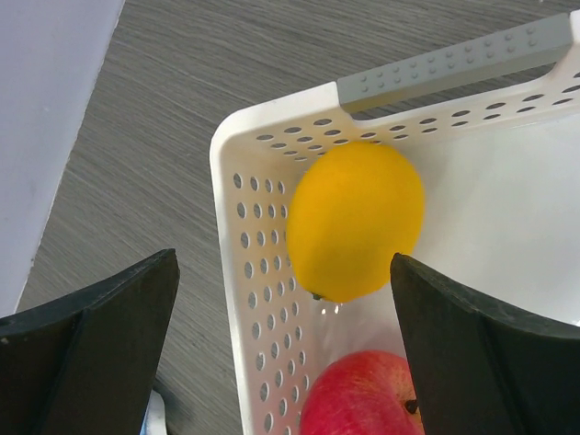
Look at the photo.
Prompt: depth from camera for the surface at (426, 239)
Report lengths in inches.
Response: 8.2 inches

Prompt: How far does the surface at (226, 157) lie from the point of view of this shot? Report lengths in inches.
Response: 6.8 inches

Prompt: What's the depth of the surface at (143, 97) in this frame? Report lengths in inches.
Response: 11.7 inches

